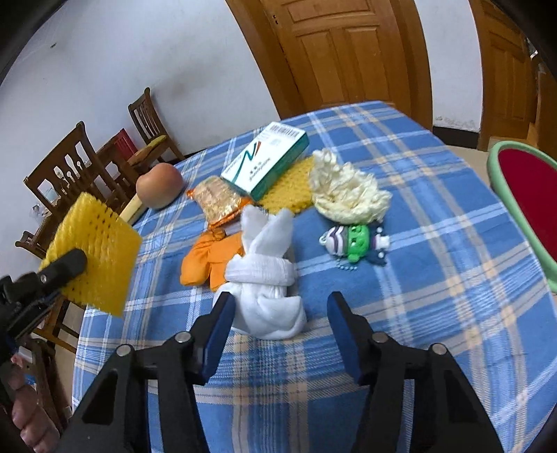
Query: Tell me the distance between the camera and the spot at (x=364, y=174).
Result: 14.0 cm
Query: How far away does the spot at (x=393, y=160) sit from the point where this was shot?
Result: 19.2 cm
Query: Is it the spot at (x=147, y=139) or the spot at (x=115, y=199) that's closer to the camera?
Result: the spot at (x=115, y=199)
